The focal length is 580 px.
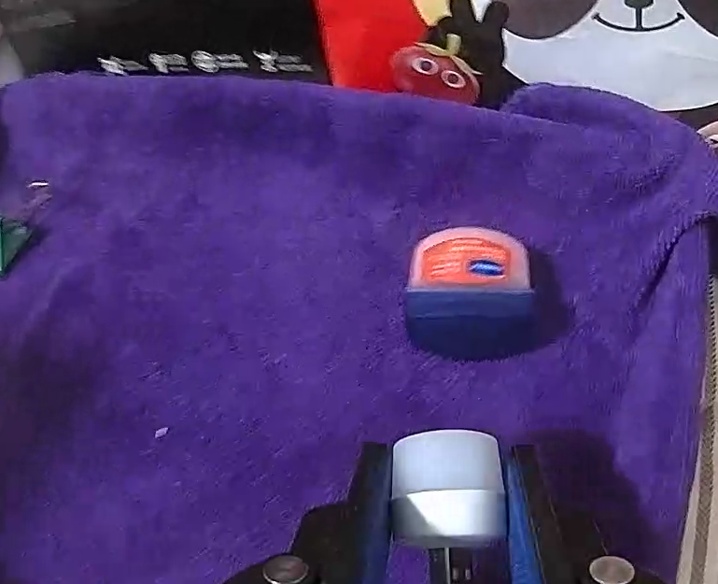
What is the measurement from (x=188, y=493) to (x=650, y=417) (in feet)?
0.410

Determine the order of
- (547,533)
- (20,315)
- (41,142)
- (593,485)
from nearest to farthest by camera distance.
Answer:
(547,533)
(593,485)
(20,315)
(41,142)

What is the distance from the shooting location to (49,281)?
21.1 centimetres

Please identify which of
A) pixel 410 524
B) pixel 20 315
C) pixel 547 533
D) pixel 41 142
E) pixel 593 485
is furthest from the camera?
pixel 41 142

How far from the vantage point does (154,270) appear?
202mm

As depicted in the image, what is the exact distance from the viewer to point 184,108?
8.51 inches

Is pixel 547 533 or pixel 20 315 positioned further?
pixel 20 315

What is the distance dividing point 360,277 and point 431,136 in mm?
50

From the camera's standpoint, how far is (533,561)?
0.074 m

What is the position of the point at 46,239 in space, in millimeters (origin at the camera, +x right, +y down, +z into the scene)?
(-139, -24, 225)

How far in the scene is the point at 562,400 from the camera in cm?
14.9

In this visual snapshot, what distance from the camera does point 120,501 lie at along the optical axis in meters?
0.154

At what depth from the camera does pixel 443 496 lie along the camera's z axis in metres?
0.101

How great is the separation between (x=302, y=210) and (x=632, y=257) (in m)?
0.113

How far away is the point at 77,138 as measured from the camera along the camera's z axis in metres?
0.242

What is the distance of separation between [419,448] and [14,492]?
145 millimetres

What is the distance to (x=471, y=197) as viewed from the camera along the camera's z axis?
7.10 inches

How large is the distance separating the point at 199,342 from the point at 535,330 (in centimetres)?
10.5

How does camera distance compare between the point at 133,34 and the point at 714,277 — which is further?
the point at 133,34

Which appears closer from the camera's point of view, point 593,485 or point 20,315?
point 593,485

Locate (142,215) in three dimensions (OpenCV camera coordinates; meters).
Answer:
(-0.088, -0.031, 0.219)

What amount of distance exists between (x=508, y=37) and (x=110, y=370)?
174 mm

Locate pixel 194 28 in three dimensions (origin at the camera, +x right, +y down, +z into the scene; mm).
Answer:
(-80, -122, 241)
